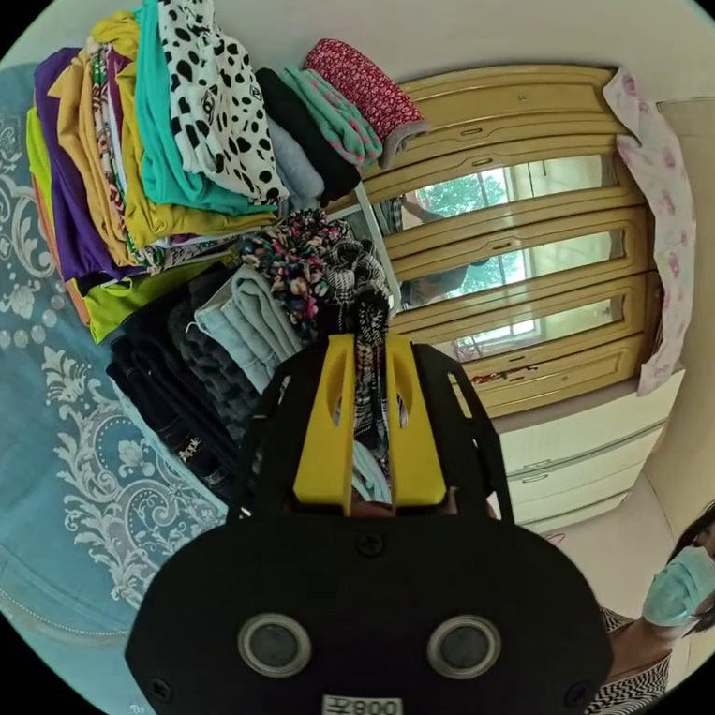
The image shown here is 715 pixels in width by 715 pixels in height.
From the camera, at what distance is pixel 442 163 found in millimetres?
783

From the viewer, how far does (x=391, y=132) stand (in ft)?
1.412

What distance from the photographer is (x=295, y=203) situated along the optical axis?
1.753ft

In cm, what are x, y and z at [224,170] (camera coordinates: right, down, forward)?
(-13.1, -17.8, 19.8)

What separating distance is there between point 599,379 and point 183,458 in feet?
6.576

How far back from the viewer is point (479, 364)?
4.556 ft

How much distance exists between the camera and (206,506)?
1.118 feet

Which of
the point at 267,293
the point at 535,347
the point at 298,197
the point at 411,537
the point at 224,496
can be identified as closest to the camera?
the point at 411,537

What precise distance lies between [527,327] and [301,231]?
1421 millimetres

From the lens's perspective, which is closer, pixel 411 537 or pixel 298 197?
pixel 411 537

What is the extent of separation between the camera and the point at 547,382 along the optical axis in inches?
53.40

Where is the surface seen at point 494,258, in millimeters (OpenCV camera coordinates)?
(654, -472, 1108)

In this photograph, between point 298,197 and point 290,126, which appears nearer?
point 290,126

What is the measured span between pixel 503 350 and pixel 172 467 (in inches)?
60.46

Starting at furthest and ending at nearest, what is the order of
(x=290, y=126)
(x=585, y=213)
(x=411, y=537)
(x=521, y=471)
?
(x=521, y=471), (x=585, y=213), (x=290, y=126), (x=411, y=537)

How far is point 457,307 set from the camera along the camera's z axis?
1.260 meters

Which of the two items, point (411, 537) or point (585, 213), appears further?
point (585, 213)

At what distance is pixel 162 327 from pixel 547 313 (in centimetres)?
147.5

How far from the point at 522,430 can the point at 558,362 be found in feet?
1.763

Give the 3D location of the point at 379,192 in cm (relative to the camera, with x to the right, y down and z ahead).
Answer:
(8.0, -65.0, 92.1)

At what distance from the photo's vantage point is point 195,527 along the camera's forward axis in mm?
308

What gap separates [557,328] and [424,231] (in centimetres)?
90.4

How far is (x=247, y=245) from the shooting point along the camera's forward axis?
0.167 m
